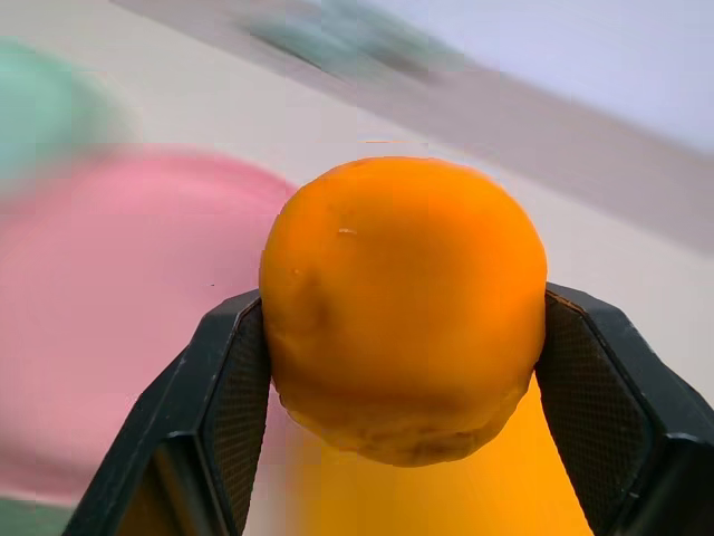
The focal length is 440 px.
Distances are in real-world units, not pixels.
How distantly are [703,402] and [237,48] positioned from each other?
46.4cm

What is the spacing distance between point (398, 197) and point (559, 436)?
5.3cm

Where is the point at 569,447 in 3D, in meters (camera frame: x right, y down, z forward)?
(0.038, 0.032, 0.076)

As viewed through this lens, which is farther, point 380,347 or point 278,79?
point 278,79

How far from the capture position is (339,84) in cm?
42.3

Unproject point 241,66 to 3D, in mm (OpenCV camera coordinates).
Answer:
(-103, -186, 408)

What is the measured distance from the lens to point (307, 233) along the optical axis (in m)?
0.082

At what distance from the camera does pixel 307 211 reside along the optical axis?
8.4cm

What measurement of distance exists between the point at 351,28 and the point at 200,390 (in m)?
0.521

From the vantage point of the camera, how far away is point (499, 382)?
0.077 meters

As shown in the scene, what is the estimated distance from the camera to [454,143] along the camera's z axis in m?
0.398

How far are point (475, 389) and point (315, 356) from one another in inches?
1.12

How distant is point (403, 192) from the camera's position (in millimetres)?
82

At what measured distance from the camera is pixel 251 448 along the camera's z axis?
76mm

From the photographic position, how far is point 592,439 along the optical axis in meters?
0.069

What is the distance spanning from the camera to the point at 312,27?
48.0cm

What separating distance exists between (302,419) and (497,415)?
37mm

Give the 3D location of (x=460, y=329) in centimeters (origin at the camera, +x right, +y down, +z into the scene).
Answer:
(1.9, 1.1, 7.5)

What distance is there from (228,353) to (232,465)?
1.7cm

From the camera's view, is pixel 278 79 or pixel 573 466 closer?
pixel 573 466

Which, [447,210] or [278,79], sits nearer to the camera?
[447,210]
